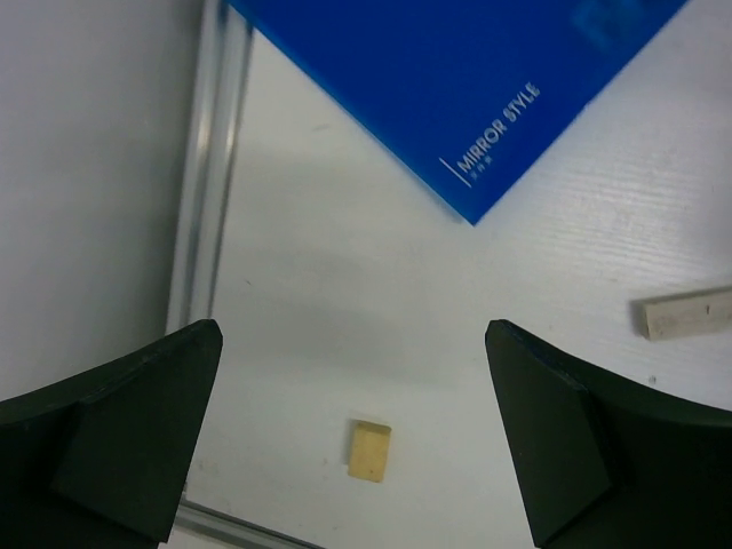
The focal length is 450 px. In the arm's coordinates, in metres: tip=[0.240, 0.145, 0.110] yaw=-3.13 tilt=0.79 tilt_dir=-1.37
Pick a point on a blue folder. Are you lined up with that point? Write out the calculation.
Blue folder: pixel (466, 86)
Where the gripper would land if lowered straight down: (396, 286)
Gap right in the image ~ 0.038 m
Gap up in the image ~ 0.106 m
Image right, in the arm's axes = (cos(yaw), sin(yaw)) = (cos(-3.13), sin(-3.13)) = (-1.000, -0.012)
Image up, in the arm's axes = (-sin(yaw), cos(yaw)) = (0.012, -1.000)
Move = gap right * image right + gap up * image up = 0.038 * (-1.000, -0.012) + 0.106 * (0.012, -1.000) = (-0.037, -0.106) m
Goal = tip + move = (0.240, 0.145) + (-0.037, -0.106) = (0.203, 0.039) m
Distance to move = sqrt((-0.037)**2 + (-0.106)**2) = 0.112 m
Lined up (within 0.02 m)? 0.112 >= 0.02, so no
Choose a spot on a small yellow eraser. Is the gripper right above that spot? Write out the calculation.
Small yellow eraser: pixel (370, 451)
Where the gripper would land if lowered straight down: (396, 286)
Gap right in the image ~ -0.015 m
Gap up in the image ~ -0.100 m
Image right, in the arm's axes = (cos(yaw), sin(yaw)) = (cos(-3.13), sin(-3.13)) = (-1.000, -0.012)
Image up, in the arm's axes = (-sin(yaw), cos(yaw)) = (0.012, -1.000)
Move = gap right * image right + gap up * image up = -0.015 * (-1.000, -0.012) + (-0.100) * (0.012, -1.000) = (0.014, 0.100) m
Goal = tip + move = (0.240, 0.145) + (0.014, 0.100) = (0.254, 0.245) m
Distance to move = sqrt(0.014**2 + 0.100**2) = 0.101 m
Lined up (within 0.02 m)? 0.101 >= 0.02, so no
